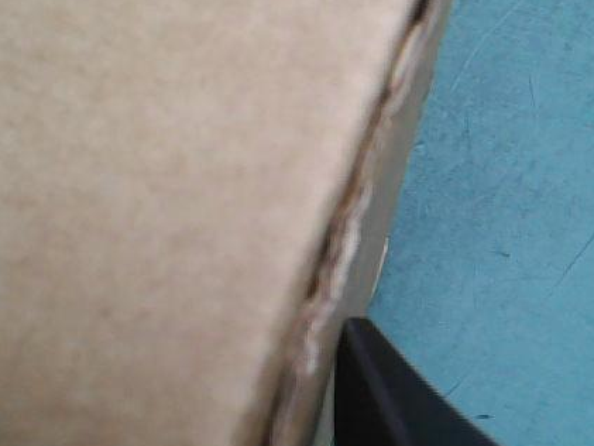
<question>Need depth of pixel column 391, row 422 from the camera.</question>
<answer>Approx. 8.8 cm.</answer>
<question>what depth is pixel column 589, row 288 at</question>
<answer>Approx. 25.0 cm.</answer>
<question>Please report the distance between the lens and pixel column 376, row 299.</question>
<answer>Approx. 25.2 cm.</answer>
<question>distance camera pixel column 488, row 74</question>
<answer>Approx. 27.1 cm.</answer>
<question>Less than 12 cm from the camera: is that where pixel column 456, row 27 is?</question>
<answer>No.</answer>
